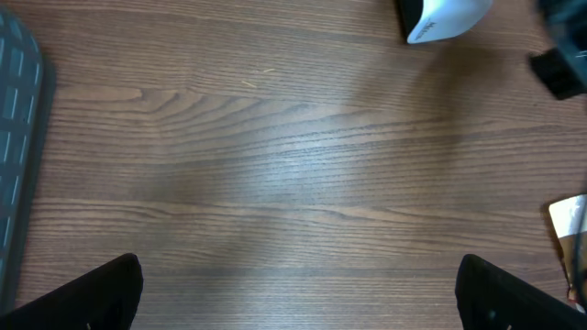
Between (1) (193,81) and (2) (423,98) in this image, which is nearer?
(1) (193,81)

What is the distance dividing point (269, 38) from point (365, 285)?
31.3 centimetres

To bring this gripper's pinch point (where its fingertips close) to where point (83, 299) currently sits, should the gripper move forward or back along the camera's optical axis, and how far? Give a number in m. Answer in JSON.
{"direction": "back", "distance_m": 0.026}

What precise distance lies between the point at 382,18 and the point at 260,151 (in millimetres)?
229

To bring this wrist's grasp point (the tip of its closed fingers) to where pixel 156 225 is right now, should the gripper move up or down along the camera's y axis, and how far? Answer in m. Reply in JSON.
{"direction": "down", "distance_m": 0.029}

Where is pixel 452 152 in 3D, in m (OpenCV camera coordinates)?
(0.202, -0.017, 0.380)

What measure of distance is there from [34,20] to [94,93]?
9.6 cm

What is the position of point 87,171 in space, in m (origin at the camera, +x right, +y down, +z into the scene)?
(-0.219, 0.006, 0.310)

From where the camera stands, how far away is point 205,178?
0.329 metres

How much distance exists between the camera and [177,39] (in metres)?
0.333

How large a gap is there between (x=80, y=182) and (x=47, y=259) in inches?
3.28

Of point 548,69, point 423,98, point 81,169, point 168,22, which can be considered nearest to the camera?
point 548,69

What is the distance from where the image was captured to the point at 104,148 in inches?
12.37

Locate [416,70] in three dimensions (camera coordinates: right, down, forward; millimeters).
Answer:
(155, -123, 379)

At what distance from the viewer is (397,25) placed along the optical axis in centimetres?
37.7

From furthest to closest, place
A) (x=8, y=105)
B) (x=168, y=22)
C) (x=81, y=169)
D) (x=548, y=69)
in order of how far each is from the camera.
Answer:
(x=168, y=22)
(x=81, y=169)
(x=8, y=105)
(x=548, y=69)

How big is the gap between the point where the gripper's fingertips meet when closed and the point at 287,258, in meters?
0.254

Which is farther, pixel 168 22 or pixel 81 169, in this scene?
pixel 168 22

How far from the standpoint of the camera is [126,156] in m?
0.317

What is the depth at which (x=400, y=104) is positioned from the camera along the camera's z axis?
14.65 inches

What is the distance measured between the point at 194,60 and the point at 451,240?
379 millimetres

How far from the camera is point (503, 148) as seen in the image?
0.393m

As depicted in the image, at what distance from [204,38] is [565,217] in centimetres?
51.4

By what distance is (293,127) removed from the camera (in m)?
0.348

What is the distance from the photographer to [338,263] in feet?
1.141

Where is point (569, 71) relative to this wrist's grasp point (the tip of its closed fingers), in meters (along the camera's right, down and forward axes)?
(0.193, -0.101, 0.112)

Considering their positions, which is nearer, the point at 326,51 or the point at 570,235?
the point at 326,51
